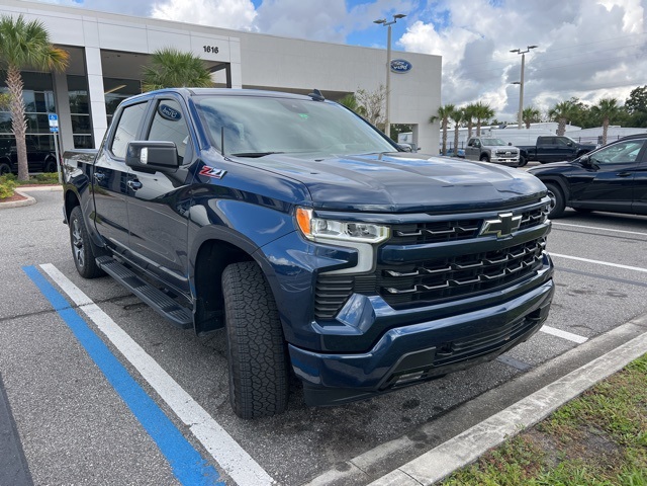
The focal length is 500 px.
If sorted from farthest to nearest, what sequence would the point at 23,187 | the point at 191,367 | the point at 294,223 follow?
the point at 23,187 > the point at 191,367 > the point at 294,223

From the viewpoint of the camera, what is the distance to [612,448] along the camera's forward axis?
250 cm

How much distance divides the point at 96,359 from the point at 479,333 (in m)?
2.72

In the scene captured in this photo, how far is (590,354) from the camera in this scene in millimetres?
3645

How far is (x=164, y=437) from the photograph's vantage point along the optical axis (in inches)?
105

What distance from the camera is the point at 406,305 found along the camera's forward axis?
7.45 feet

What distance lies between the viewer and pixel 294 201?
2.28 meters

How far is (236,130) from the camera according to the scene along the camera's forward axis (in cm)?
330

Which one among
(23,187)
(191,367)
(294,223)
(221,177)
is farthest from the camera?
(23,187)

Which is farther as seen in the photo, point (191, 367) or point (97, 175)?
point (97, 175)

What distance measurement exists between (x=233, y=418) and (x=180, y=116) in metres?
2.06

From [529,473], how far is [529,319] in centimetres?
86

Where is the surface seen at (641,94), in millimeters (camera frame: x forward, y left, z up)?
(77188, -49377, 23001)

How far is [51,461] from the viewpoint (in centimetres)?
247

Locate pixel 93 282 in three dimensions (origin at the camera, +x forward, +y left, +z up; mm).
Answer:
(5539, 2563, -445)

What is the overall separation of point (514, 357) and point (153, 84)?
20.9 meters

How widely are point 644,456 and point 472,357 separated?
939 millimetres

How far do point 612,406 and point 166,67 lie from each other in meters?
21.2

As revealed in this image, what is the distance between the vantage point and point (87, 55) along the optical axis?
20.6 m

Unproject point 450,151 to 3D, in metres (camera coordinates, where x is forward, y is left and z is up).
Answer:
(47.44, -12.11, 8.73)

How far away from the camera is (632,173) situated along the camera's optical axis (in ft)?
27.7

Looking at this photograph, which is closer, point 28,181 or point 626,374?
point 626,374

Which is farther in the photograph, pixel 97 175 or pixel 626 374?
pixel 97 175
